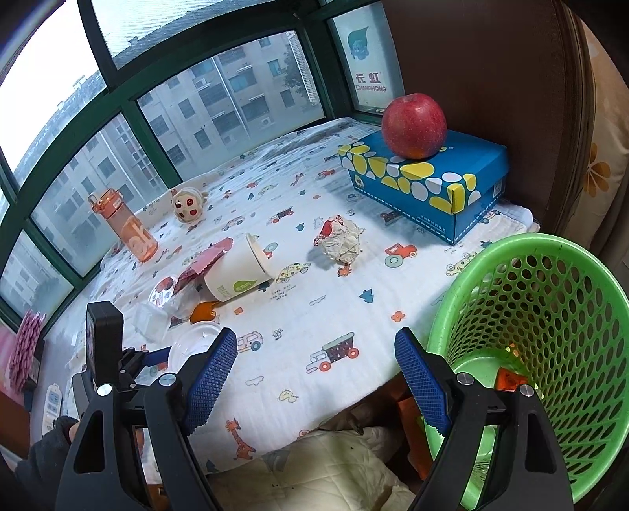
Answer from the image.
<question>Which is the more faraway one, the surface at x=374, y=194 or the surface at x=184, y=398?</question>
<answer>surface at x=374, y=194</answer>
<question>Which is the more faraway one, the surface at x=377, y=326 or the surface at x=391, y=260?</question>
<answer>surface at x=391, y=260</answer>
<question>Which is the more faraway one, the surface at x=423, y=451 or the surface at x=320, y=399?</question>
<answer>surface at x=423, y=451</answer>
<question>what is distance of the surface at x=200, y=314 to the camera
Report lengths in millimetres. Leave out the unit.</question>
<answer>314</answer>
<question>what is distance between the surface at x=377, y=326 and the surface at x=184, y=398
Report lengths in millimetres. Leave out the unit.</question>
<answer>201</answer>
